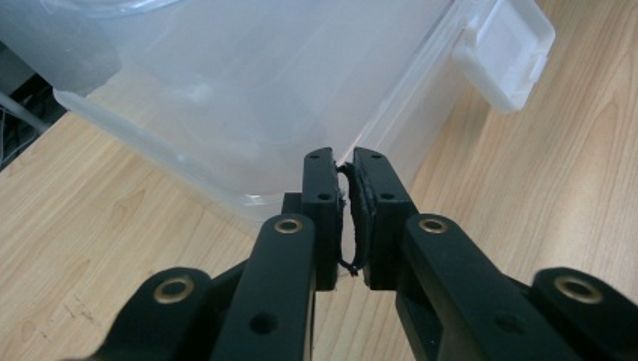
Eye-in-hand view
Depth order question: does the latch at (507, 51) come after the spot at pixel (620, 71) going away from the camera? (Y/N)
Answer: N.
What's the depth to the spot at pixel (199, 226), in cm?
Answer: 24.6 centimeters.
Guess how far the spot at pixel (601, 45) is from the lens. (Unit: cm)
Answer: 25.0 centimeters.
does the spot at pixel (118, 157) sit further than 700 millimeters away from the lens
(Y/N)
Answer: N.
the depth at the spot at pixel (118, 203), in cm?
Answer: 27.7 centimeters.
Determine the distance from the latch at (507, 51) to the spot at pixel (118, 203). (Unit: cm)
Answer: 30.8 centimeters.
